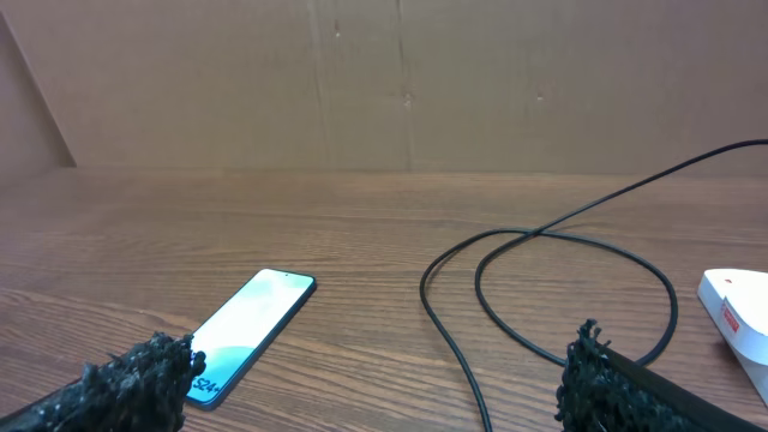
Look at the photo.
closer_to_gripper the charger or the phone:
the phone
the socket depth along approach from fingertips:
14.0 centimetres
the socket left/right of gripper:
right
